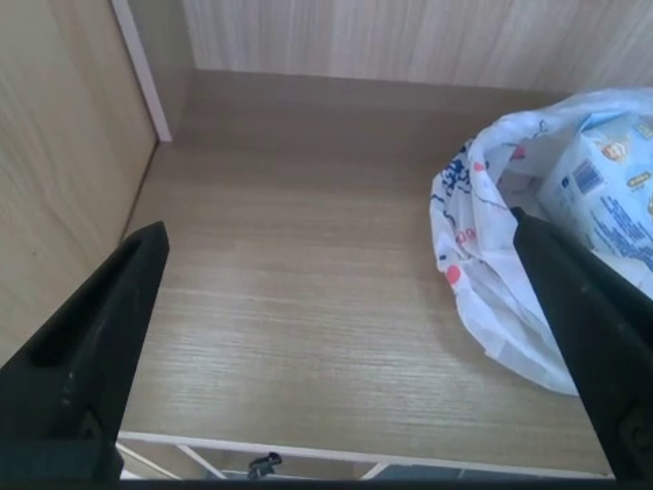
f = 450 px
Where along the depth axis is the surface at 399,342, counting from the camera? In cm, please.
40.0 centimetres
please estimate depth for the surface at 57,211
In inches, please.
12.9 inches
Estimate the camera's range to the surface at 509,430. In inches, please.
14.5 inches
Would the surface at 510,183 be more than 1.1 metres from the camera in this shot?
No
